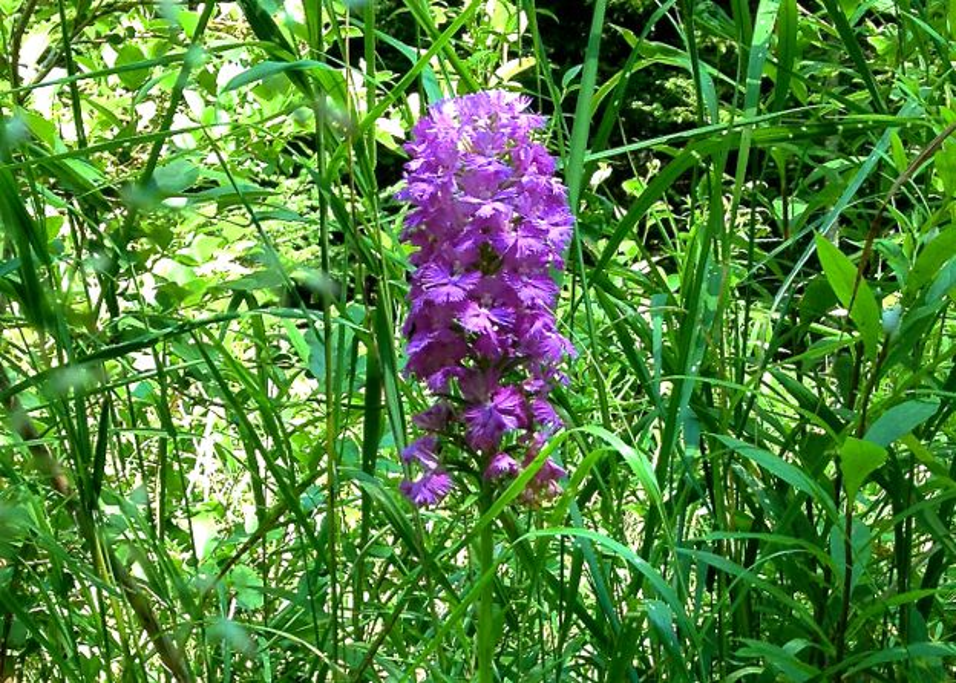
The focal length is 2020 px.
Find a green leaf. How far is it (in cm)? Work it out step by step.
Pixel: (852, 293)
Endpoints: (820, 235), (875, 356)
Apparent span = sqrt((875 - 820)^2 + (356 - 235)^2) = 133 px
Physical span: about 5.5 cm
Distance from the camera = focal length * physical span / apparent span = 2020 * 5.5 / 133 = 83.5 cm
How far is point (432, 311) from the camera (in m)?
0.94
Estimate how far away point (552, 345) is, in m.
0.94
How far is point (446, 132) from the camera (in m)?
0.96
